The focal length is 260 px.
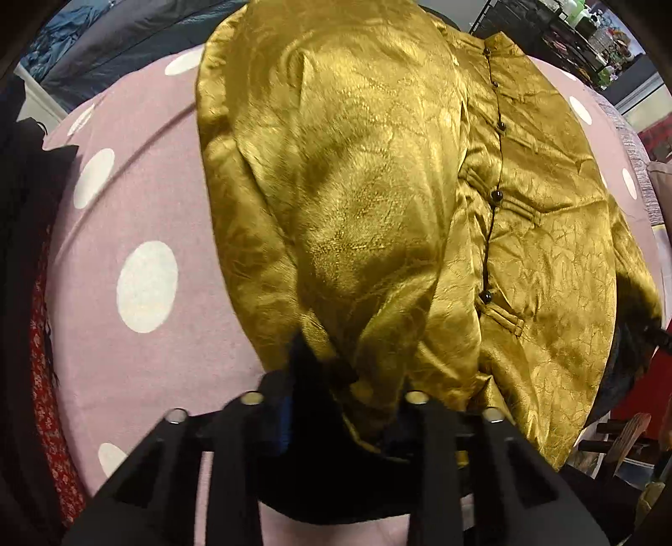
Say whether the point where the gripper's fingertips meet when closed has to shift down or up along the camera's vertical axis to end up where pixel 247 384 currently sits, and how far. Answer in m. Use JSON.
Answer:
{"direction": "down", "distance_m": 0.039}

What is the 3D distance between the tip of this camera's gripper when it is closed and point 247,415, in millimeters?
67

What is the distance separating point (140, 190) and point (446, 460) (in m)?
0.270

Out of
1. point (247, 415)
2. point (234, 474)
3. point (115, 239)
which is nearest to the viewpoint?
point (234, 474)

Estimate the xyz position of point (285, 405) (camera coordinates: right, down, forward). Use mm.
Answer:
(-16, 40, 78)

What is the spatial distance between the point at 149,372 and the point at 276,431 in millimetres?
170

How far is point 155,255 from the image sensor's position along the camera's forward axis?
0.599ft

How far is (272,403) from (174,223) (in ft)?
0.604

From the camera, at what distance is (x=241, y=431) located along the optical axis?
61 mm

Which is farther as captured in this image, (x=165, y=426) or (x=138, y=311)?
(x=138, y=311)

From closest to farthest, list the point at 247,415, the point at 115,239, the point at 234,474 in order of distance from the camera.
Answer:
the point at 234,474
the point at 247,415
the point at 115,239

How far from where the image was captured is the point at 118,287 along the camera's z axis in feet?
0.566

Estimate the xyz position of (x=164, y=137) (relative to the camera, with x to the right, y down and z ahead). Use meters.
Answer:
(-0.162, -0.141, 0.174)

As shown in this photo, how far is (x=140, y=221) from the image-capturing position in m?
0.178

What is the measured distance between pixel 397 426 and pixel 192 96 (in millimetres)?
314

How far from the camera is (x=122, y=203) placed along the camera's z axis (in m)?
0.168

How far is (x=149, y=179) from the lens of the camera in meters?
0.173

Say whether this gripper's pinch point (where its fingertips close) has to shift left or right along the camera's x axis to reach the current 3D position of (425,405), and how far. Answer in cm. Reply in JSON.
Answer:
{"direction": "right", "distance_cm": 2.9}

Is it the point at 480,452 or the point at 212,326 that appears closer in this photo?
the point at 480,452

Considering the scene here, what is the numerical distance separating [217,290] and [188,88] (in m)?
0.230

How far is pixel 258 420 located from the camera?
2.83 inches

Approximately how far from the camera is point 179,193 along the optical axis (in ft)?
0.606

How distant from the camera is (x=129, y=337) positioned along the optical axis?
16.8 cm

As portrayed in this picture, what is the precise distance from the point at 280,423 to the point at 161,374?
161 millimetres

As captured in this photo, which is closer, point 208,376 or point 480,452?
point 480,452

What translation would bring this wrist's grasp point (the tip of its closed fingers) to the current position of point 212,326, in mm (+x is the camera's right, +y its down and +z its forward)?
(-95, -4, 52)

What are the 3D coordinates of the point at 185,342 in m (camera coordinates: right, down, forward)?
(-0.119, 0.044, 0.177)
